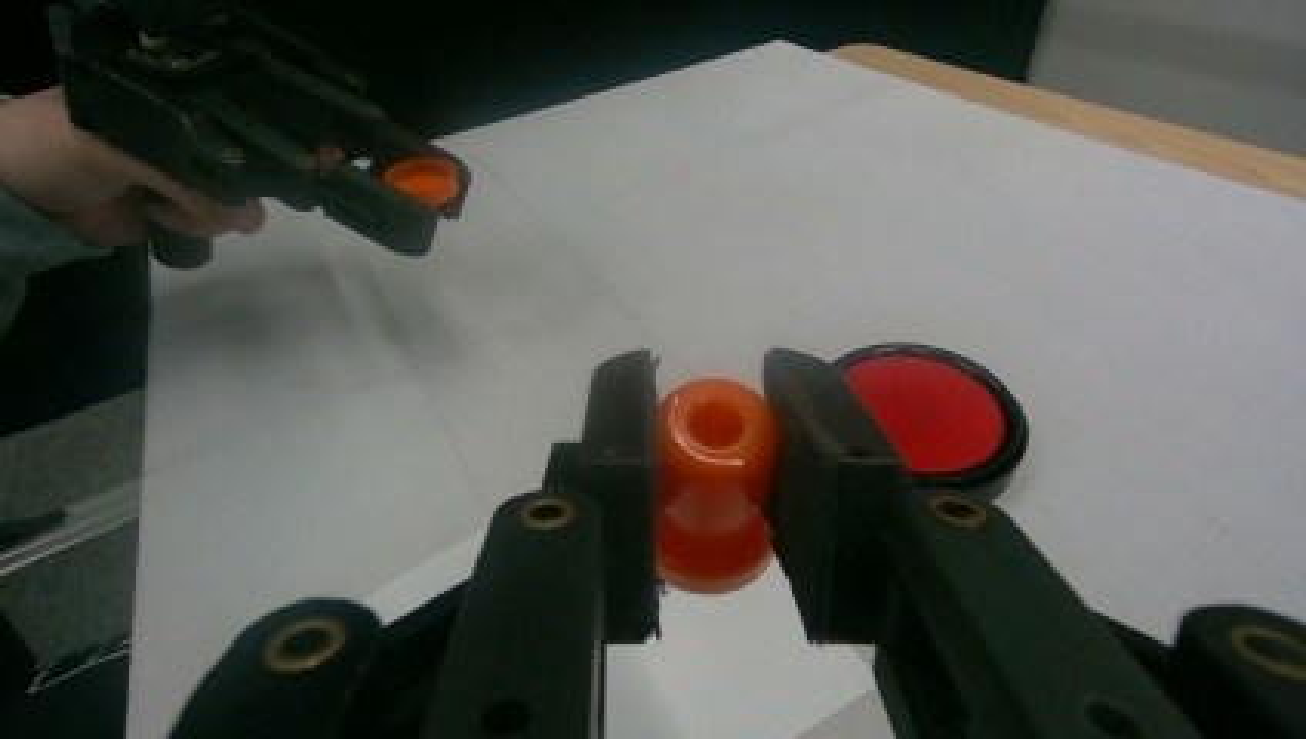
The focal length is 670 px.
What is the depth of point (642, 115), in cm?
47.4
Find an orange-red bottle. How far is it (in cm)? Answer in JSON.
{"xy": [719, 432], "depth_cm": 9.4}
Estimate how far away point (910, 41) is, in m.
1.236
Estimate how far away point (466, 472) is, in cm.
23.7
